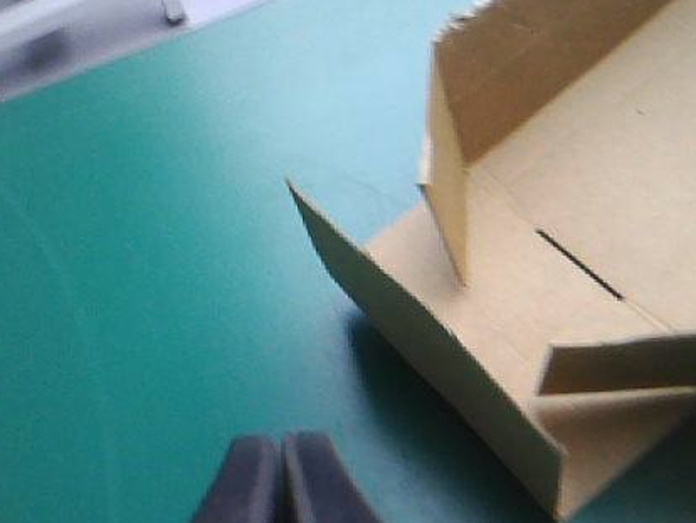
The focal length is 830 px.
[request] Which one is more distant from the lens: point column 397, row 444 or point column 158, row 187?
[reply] point column 158, row 187
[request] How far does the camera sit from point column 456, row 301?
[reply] 0.475 m
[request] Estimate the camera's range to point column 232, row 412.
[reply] 0.466 m
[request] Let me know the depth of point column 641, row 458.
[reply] 0.410 m
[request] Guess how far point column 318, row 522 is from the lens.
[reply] 0.090 m
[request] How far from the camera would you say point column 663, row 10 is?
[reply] 0.533 m
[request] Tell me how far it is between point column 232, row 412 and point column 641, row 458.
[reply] 0.210 m
